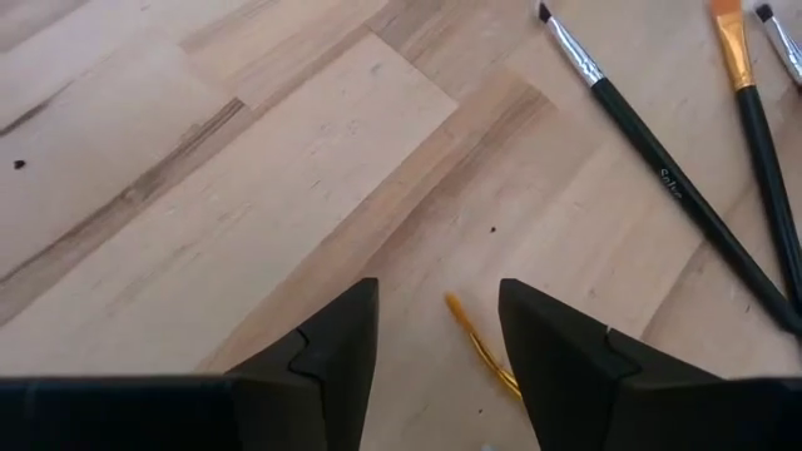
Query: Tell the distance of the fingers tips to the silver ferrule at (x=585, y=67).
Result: 10.7 cm
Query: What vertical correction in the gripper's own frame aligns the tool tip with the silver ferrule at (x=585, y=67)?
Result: up 6.1 cm
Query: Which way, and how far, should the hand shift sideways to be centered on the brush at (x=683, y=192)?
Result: right 8.7 cm
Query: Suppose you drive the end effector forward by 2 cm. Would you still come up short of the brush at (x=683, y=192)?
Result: yes
